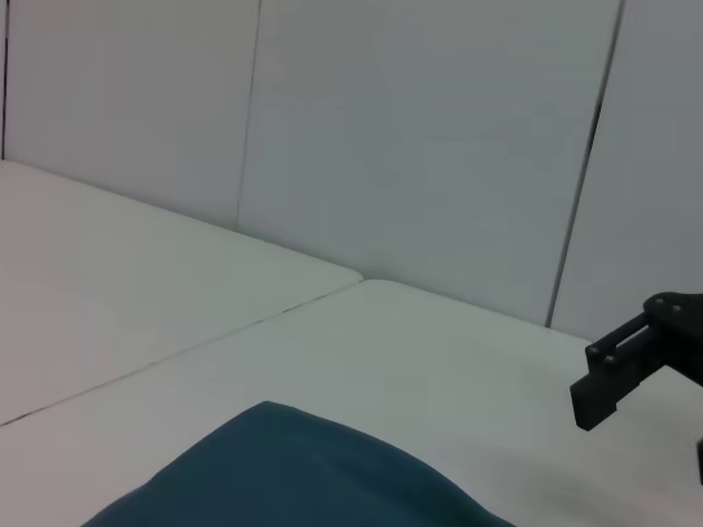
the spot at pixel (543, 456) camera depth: 20.7 inches
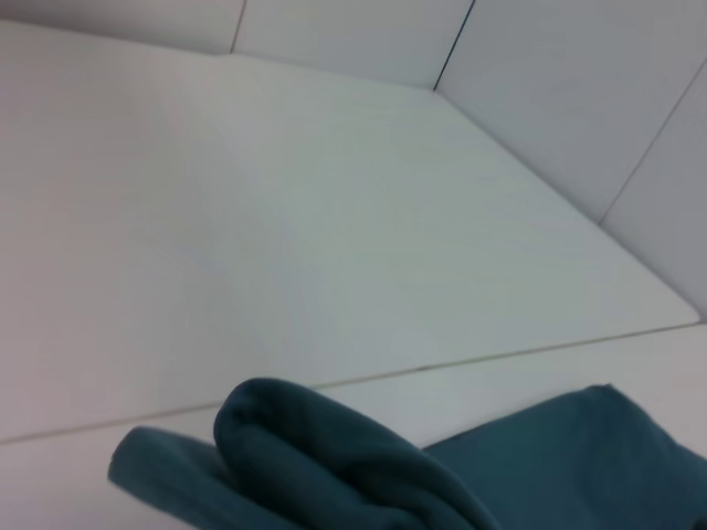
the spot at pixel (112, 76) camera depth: 29.1 inches
